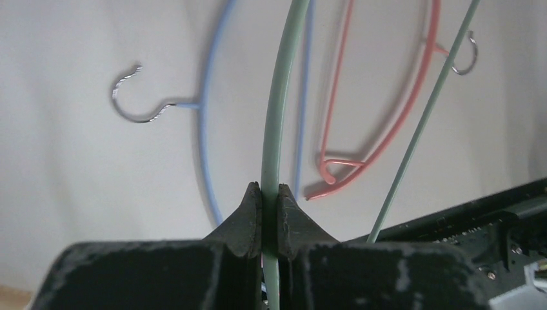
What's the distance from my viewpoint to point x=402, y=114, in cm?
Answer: About 34.5 cm
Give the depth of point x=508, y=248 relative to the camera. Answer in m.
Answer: About 0.403 m
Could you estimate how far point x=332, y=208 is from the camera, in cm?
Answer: About 33.6 cm
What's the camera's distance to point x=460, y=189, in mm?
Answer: About 384 mm
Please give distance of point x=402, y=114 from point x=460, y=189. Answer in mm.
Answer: About 146 mm
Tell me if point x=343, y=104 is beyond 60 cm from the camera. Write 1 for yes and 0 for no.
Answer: 0
